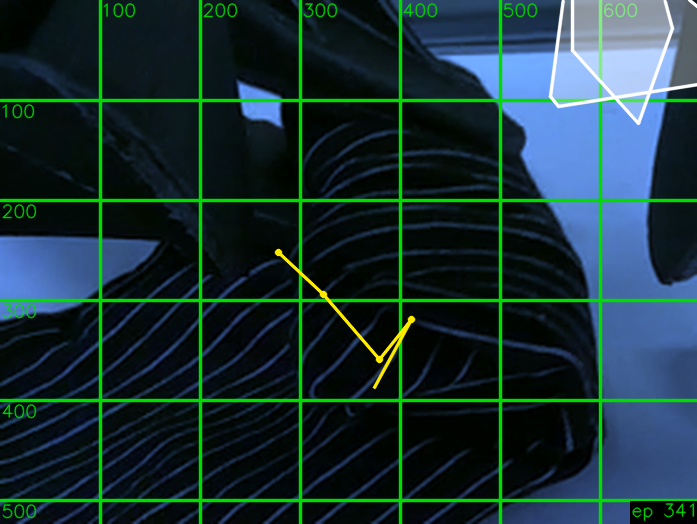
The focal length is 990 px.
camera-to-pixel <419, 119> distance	0.178 m
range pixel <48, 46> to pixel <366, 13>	0.135 m
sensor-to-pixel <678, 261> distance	0.135 m
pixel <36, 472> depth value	0.197 m
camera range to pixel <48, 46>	0.072 m
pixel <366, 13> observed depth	0.201 m
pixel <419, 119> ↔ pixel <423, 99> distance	0.004 m
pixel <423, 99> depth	0.177 m
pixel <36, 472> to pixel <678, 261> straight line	0.131 m
